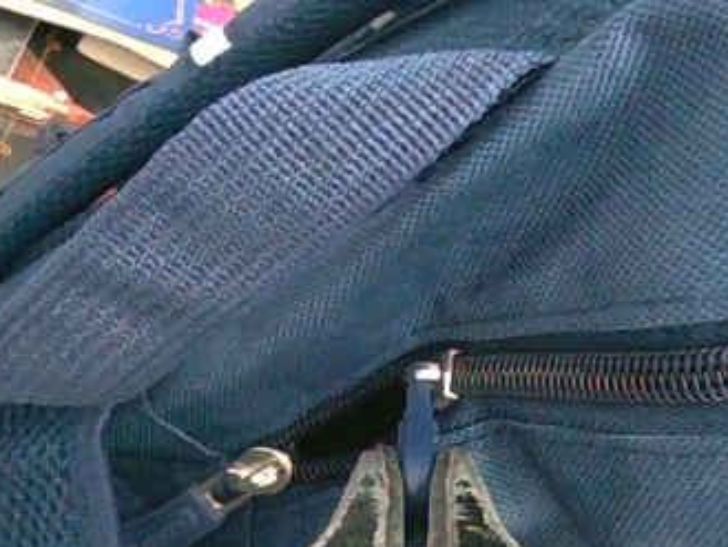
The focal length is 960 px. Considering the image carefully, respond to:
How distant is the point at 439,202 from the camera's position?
0.142 metres

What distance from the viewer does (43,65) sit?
1.504 feet

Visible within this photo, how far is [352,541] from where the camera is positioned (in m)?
0.103

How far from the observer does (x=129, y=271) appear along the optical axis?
0.146 metres

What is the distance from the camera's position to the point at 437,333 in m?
0.154

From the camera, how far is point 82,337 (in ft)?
0.499

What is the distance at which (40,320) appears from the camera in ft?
0.499

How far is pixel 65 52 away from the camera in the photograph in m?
0.469

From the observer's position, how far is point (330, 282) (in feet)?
0.492
